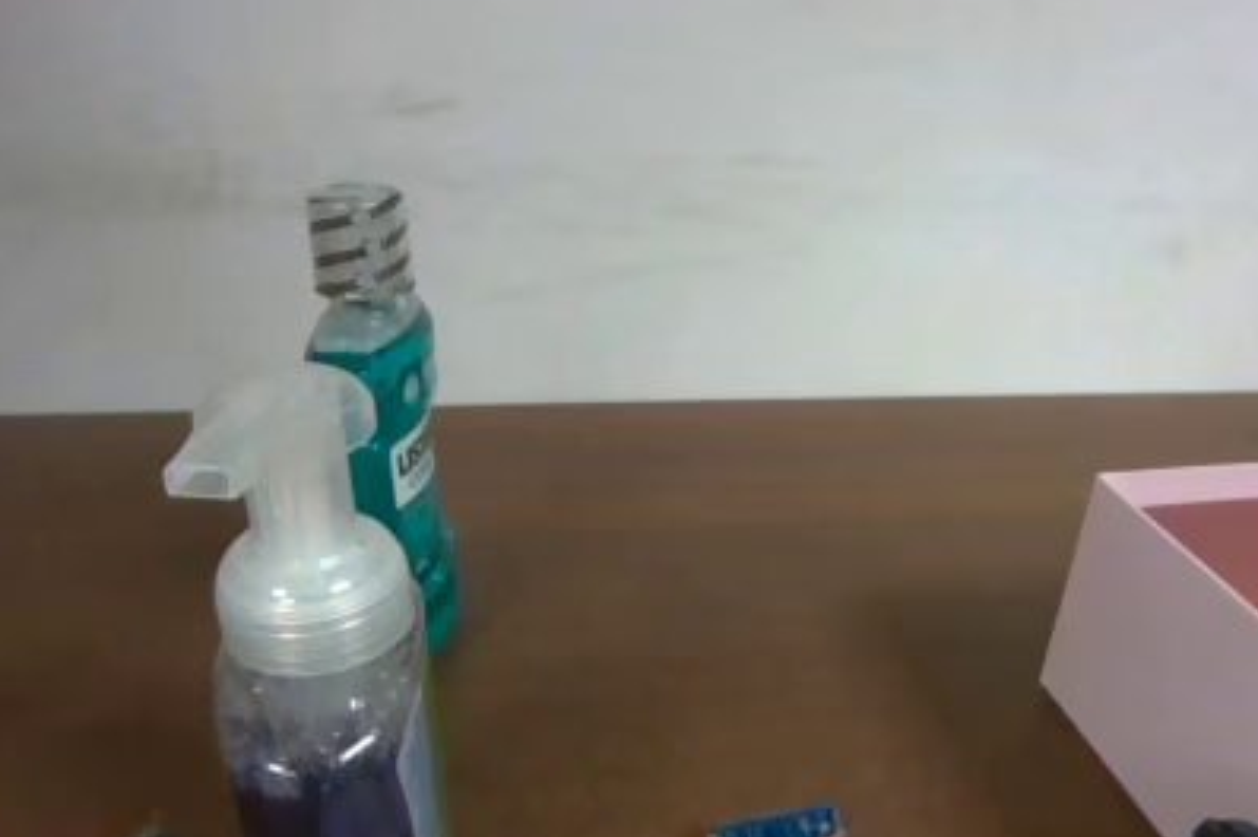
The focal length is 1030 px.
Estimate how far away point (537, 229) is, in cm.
57.5
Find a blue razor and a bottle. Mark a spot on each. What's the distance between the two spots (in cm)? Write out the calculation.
Blue razor: at (787, 832), depth ≈ 31.8 cm
Bottle: at (324, 689), depth ≈ 21.3 cm
Gap in the image plane ≈ 12.1 cm
Depth gap = 31.8 − 21.3 = 10.5 cm
Total distance = √(gap in the image plane² + depth gap²) = √(12.1² + 10.5²) = 16.0 cm
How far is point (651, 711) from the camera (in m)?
0.379
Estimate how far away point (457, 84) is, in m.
0.531
